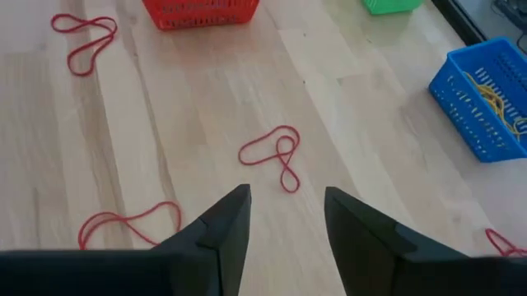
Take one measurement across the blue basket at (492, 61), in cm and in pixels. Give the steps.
Physical span: about 14.7 cm
Edges: (478, 44), (478, 157)
Span in pixels = 157 - 44 = 113 px
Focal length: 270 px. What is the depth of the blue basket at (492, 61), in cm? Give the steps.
Distance = focal length * physical span / span in pixels = 270 * 14.7 / 113 = 35.1 cm
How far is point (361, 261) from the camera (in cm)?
7.4
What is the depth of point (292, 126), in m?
0.318
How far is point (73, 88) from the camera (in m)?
0.291
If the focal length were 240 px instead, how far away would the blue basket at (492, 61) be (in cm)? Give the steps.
Distance = focal length * physical span / span in pixels = 240 * 14.7 / 113 = 31.2 cm
